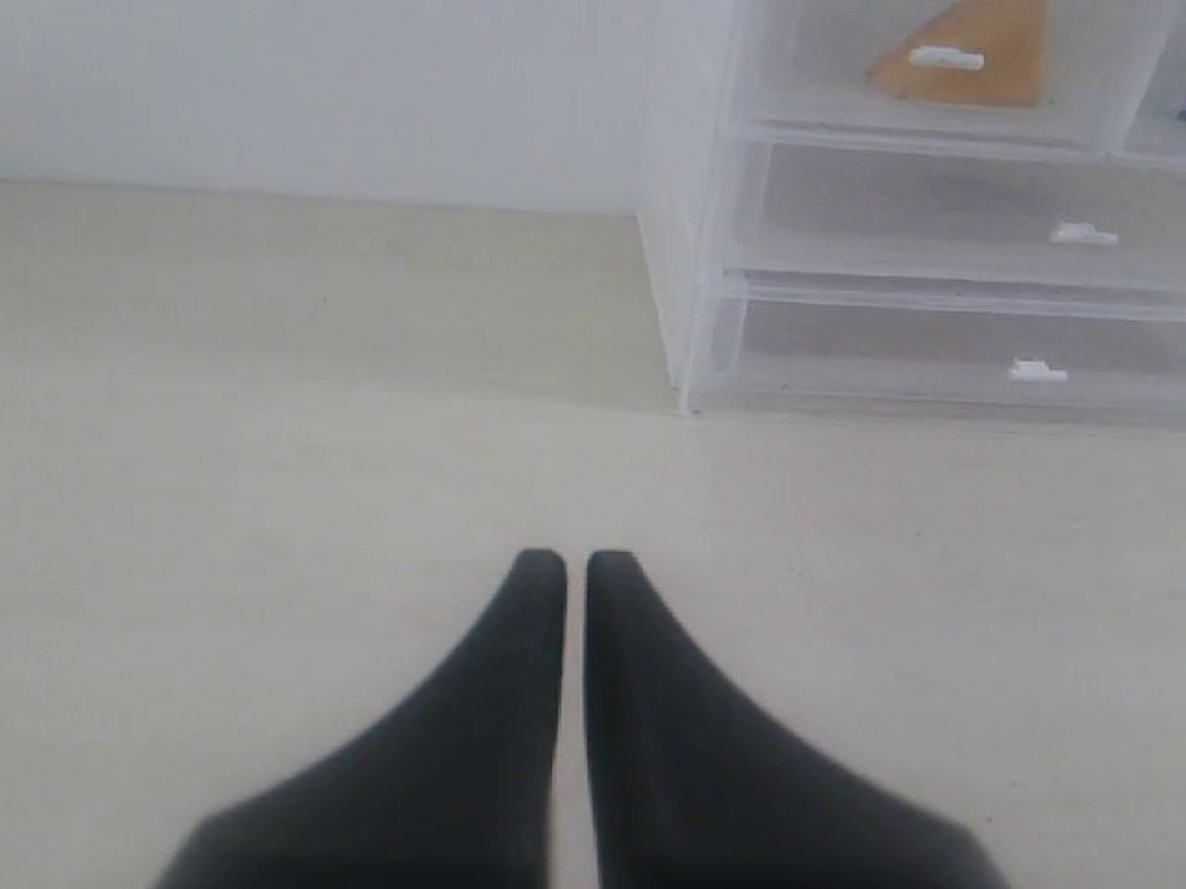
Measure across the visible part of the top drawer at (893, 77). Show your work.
Real span: about 17.5 cm
Endpoints: (740, 77), (1148, 77)
Span in the image = 1148 - 740 = 408 px
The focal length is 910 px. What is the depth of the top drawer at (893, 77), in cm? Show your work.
Depth = focal length * real span / span in the image = 910 * 17.5 / 408 = 39.0 cm
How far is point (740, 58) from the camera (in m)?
0.387
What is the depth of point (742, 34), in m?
0.382
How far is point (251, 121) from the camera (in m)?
0.620
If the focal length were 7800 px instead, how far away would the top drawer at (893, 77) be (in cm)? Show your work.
Depth = focal length * real span / span in the image = 7800 * 17.5 / 408 = 334.6 cm
